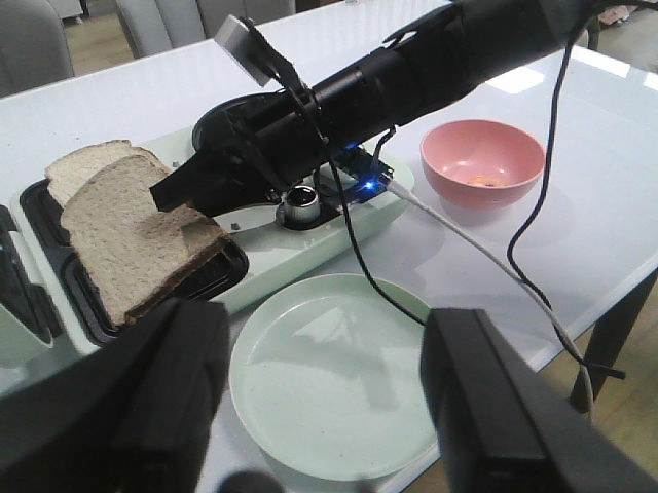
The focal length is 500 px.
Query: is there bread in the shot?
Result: Yes, there's bread.
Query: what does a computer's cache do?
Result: It keeps frequently used data close by so it can be accessed faster.
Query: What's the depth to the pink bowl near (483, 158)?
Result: roughly 61.1 cm
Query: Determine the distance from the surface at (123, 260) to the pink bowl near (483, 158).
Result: roughly 42.0 cm
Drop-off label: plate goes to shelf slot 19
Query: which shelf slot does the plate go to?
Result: The plate goes to shelf slot 19.
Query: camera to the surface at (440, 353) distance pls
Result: roughly 10.0 cm
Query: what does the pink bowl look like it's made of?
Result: It looks like it's made of plastic.
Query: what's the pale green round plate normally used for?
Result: It's normally used for serving or holding food.
